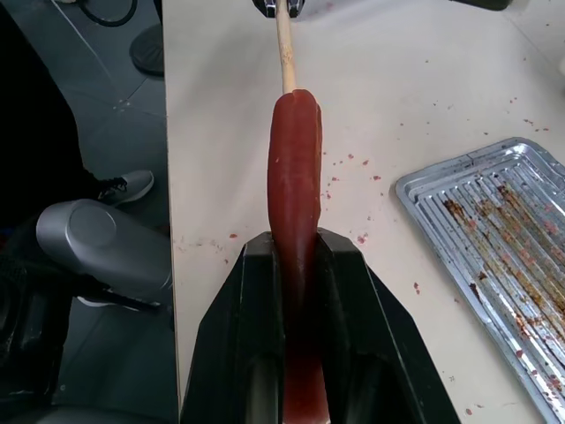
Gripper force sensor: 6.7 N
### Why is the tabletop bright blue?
It's not blue; it's off-white.

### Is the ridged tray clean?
No, it has brown and reddish residue on it.

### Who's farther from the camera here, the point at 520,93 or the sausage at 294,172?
The point at 520,93.

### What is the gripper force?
The gripper force is 6.7 N.

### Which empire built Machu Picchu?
The Inca Empire

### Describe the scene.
A gripper with black fingers holds a reddish sausage on a wooden stick over a pale, crumb-strewn table. A soiled silver tray with ridges sits on the right. On the left, below the table, there is a dark floor with a grey rounded object and part of a person's shoe.

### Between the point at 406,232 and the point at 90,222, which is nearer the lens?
The point at 406,232.

